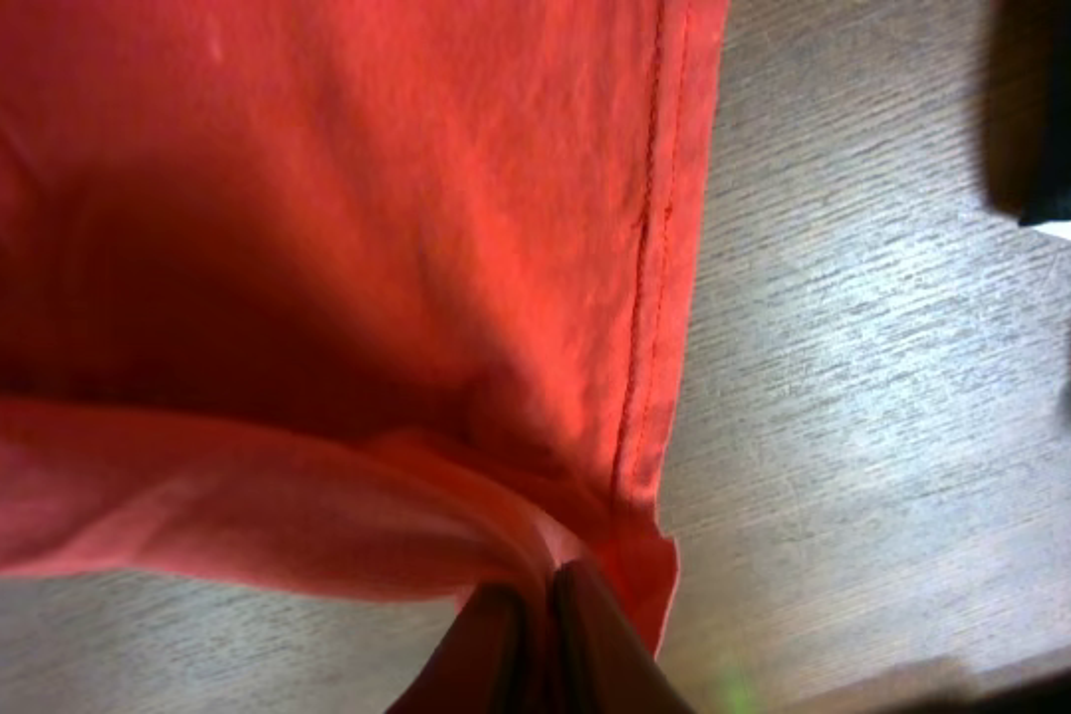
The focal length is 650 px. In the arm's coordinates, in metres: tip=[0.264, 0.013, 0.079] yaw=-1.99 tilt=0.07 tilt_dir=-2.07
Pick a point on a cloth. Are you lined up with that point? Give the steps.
Cloth: pixel (304, 225)
Spot straight below the gripper: (520, 357)
Error right in the picture ~ -0.052 m
Error up in the picture ~ 0.035 m
Picture right, in the arm's axes = (cos(yaw), sin(yaw)) = (cos(-1.99), sin(-1.99)) = (-0.407, -0.913)
Picture up, in the arm's axes = (-sin(yaw), cos(yaw)) = (0.913, -0.407)
Move = error right * picture right + error up * picture up = -0.052 * (-0.407, -0.913) + 0.035 * (0.913, -0.407) = (0.053, 0.033) m
New position = tip + move = (0.264, 0.013) + (0.053, 0.033) = (0.317, 0.046) m
Distance to move = sqrt(0.053**2 + 0.033**2) = 0.062 m
Lined up (within 0.02 m)? 0.062 >= 0.02, so no
